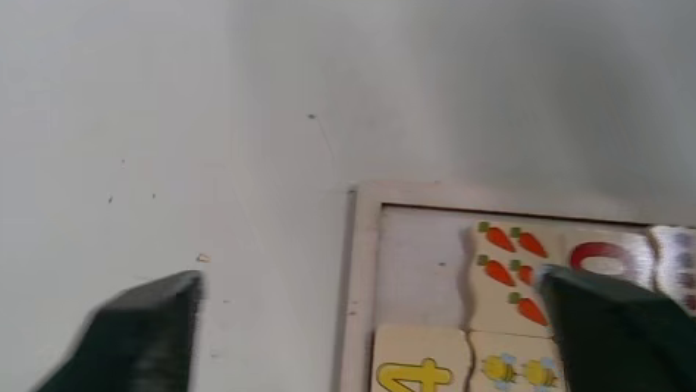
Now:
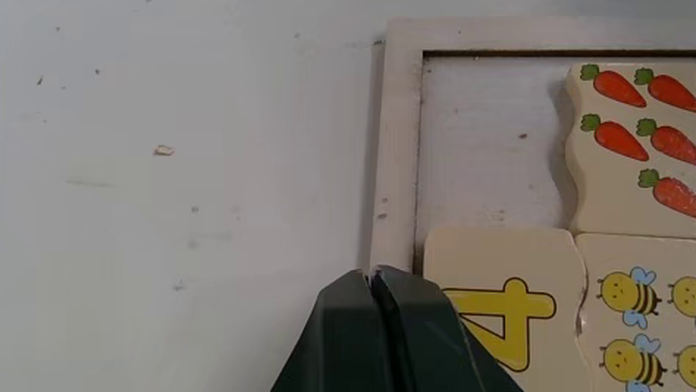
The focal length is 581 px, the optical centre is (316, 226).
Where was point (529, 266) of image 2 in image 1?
[438, 350]
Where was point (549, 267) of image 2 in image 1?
[453, 351]
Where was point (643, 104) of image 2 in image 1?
[514, 250]
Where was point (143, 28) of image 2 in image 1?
[187, 166]
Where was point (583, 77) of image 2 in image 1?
[480, 230]
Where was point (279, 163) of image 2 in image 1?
[284, 272]
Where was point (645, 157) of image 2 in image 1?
[513, 284]
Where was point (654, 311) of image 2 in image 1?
[512, 380]
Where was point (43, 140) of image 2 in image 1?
[115, 243]
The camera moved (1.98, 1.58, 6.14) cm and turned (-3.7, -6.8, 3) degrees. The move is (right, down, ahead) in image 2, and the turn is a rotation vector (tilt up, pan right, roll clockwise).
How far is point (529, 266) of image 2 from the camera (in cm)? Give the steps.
Match in image 1: (438, 350)
Lens distortion: small
With the camera's turn undone = (438, 350) rotated by (3.7, 6.8, -3) degrees = (516, 306)
Shift in y = 306 - 266 = 40 px
Pixels from centre = 306 - 226 = 80 px
Depth = (focal length * move down - pixels from centre * move ahead) / shift = (581 * 1.58 - 80 * 6.14) / 40 = (917.98 - 491.2) / 40 = 426.78 / 40 = 10.7 cm
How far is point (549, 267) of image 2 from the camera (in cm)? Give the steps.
Match in image 1: (453, 351)
Lens distortion: small
With the camera's turn undone = (453, 351) rotated by (3.7, 6.8, -3) degrees = (532, 307)
Shift in y = 307 - 267 = 40 px
Pixels from centre = 307 - 226 = 81 px
Depth = (focal length * move down - pixels from centre * move ahead) / shift = (581 * 1.58 - 81 * 6.14) / 40 = (917.98 - 497.34) / 40 = 420.64 / 40 = 10.5 cm
